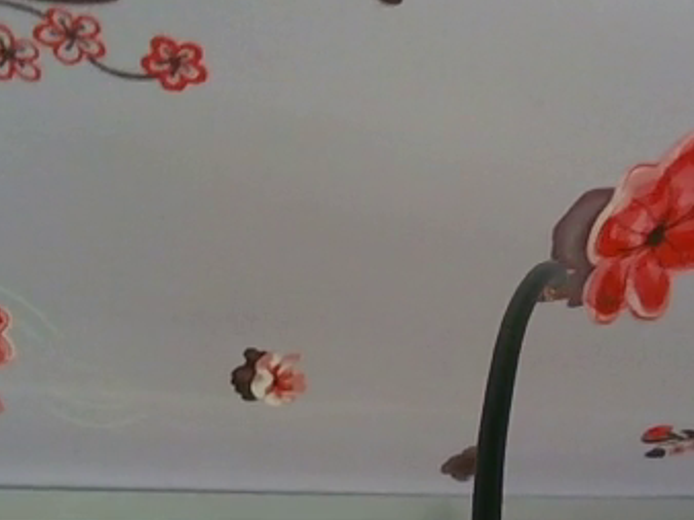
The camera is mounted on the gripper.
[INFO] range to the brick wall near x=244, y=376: not in frame
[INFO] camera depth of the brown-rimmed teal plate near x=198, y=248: brown-rimmed teal plate not visible
[INFO] depth reading for the spot at pixel x=323, y=231: 0.344 meters
